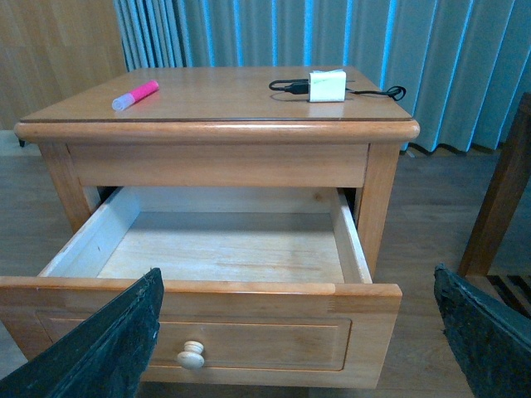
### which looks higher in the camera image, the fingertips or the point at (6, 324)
the fingertips

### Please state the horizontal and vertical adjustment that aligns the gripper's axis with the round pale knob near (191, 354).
3.0 inches left and 7.9 inches down

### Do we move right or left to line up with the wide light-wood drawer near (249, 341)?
left

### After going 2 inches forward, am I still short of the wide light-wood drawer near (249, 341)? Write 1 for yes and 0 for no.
1

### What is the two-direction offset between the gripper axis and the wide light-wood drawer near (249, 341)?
1.0 inches left and 7.9 inches down

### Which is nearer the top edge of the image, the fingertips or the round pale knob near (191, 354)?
the fingertips

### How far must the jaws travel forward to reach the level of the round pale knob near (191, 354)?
4.5 inches

